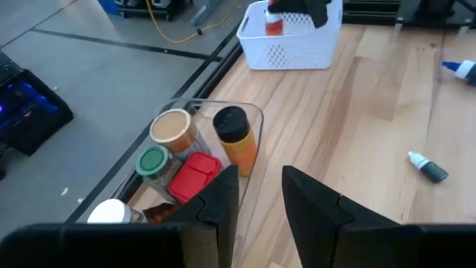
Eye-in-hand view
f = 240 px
Suppose someone rolled the green-lidded jar at pixel (x=153, y=161) directly at the black lid at pixel (x=234, y=138). Would it head toward the right or left of the photo?
A. right
B. left
A
If this photo were flipped left to right, would the black lid at pixel (x=234, y=138) appear to the right or left of the green-lidded jar at pixel (x=153, y=161)?
A. right
B. left
B
Reading the photo row by row from the bottom, which of the flat red lid at pixel (x=195, y=177) or the tan-lidded jar at pixel (x=172, y=128) would you reach first?
A. the flat red lid
B. the tan-lidded jar
A
